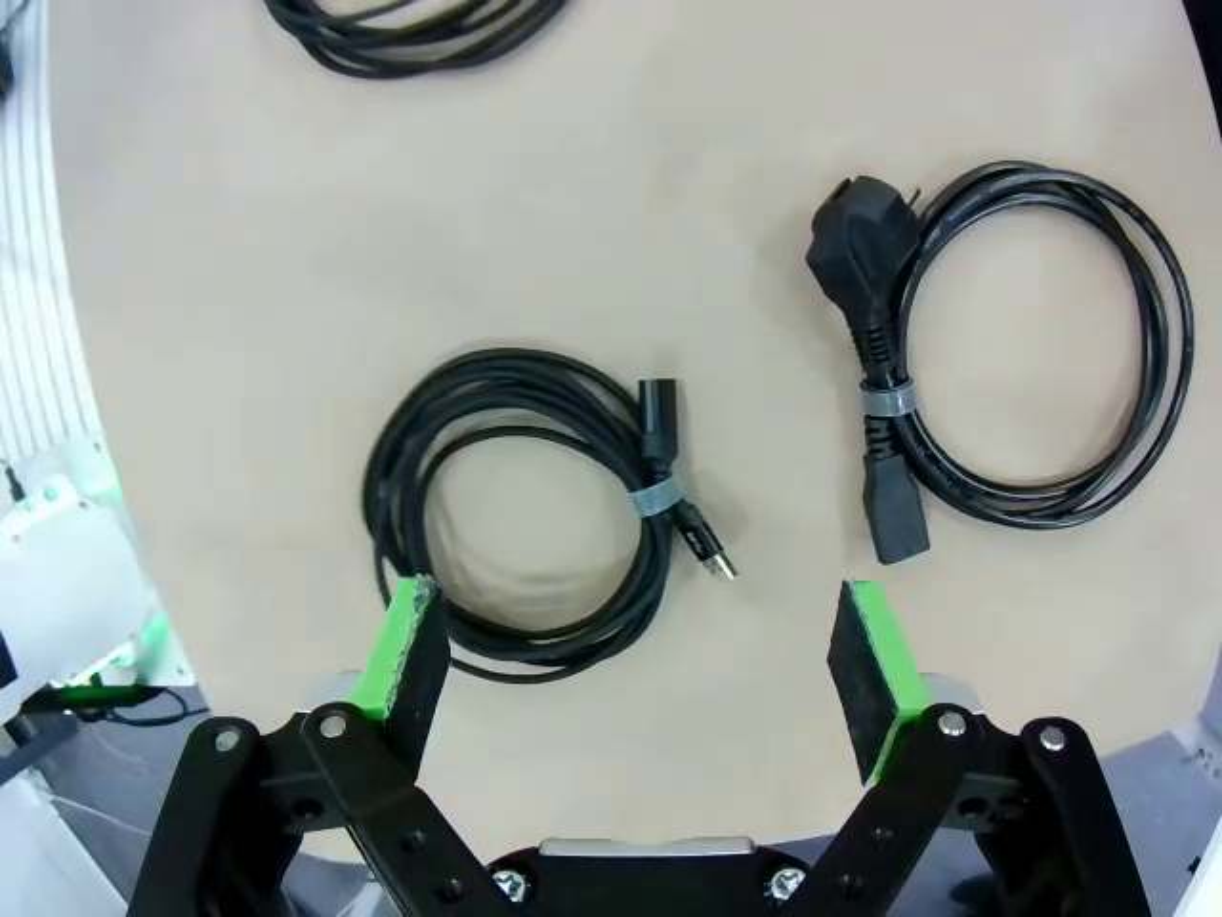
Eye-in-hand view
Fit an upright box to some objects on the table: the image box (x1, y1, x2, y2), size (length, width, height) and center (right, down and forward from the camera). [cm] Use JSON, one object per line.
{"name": "coiled black cable", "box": [808, 160, 1195, 564], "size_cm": [18.9, 15.7, 3.5], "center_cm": [17.5, -4.0, 23.0]}

